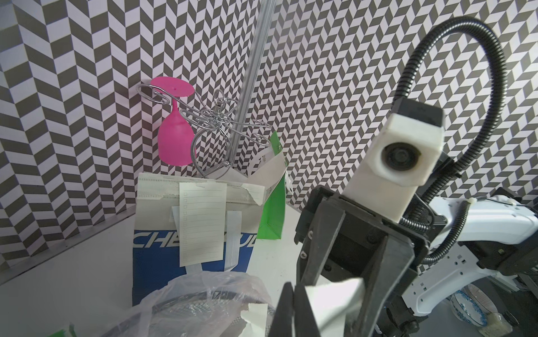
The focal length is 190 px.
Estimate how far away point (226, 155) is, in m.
0.85
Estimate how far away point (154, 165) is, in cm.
52.2
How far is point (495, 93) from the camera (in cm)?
13.2
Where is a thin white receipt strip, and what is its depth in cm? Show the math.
Position in the image: (202, 197)
Edge pixels: (202, 262), (203, 182)
Apparent span = sqrt((203 - 202)^2 + (262 - 182)^2) = 80 px
Actual span ≈ 13.0 cm
Distance = focal length * actual span / apparent span = 190 * 13.0 / 80 = 30.9 cm
